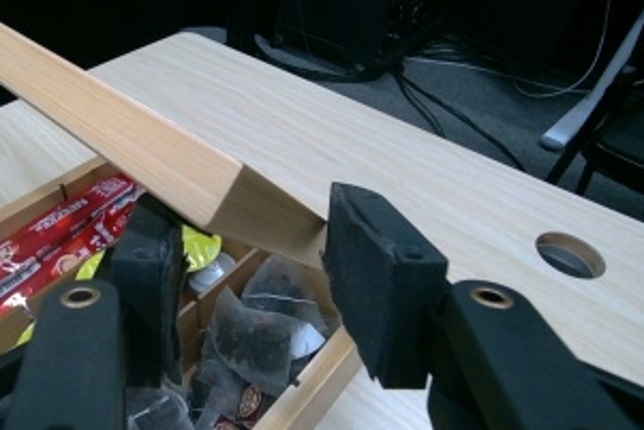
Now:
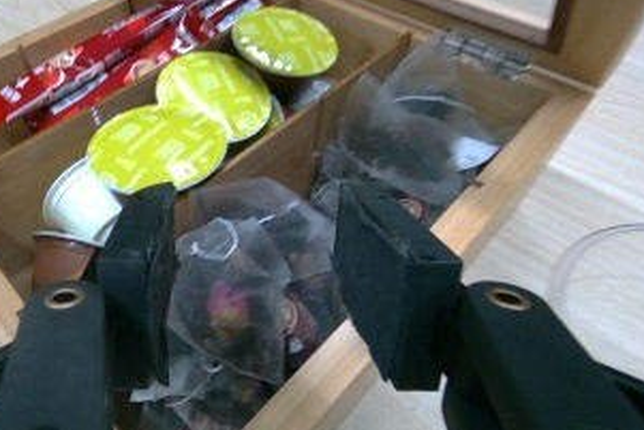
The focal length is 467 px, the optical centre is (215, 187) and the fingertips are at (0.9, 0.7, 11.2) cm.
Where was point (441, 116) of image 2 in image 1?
[288, 311]
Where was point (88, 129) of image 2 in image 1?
[20, 321]
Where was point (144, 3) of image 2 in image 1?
[76, 188]
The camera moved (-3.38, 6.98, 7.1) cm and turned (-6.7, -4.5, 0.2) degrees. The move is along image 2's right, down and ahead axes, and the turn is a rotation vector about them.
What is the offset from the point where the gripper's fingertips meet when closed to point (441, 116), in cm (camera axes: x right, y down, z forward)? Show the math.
Same point in image 1: (288, 311)
Lens distortion: small
Corrected for the turn = (288, 311) rotated by (6.7, 4.5, -0.2) degrees = (324, 255)
Disparity in y = 255 - 116 = 139 px
Pixels from centre = 255 - 187 = 68 px
Depth = (focal length * move down - pixels from centre * move ahead) / disparity = (467 * 6.98 - 68 * 7.1) / 139 = (3259.66 - 482.8) / 139 = 2776.86 / 139 = 20.0 cm
Right of the camera = (x - centre x) * depth / focal length = (441 - 215) * 20.0 / 467 = 9.7 cm
Down from the camera = (y - centre y) * depth / focal length = (116 - 187) * 20.0 / 467 = -3.0 cm
Offset = (right, down, depth) - fingertips = (9.7, -3.0, 20.0) - (0.9, 0.7, 11.2) = (8.8, -3.7, 8.8) cm
Between the fingers? no
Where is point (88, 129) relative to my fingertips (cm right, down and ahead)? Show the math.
Same point in image 1: (20, 321)
Lens distortion: small
Corrected for the turn = (20, 321) rotated by (6.7, 4.5, -0.2) degrees = (66, 261)
Disparity in y = 261 - 129 = 132 px
Pixels from centre = 261 - 187 = 74 px
Depth = (focal length * move down - pixels from centre * move ahead) / disparity = (467 * 6.98 - 74 * 7.1) / 132 = (3259.66 - 525.4) / 132 = 2734.26 / 132 = 20.7 cm
Right of the camera = (x - centre x) * depth / focal length = (88 - 215) * 20.7 / 467 = -5.6 cm
Down from the camera = (y - centre y) * depth / focal length = (129 - 187) * 20.7 / 467 = -2.6 cm
Offset = (right, down, depth) - fingertips = (-5.6, -2.6, 20.7) - (0.9, 0.7, 11.2) = (-6.5, -3.3, 9.5) cm
Between the fingers? no
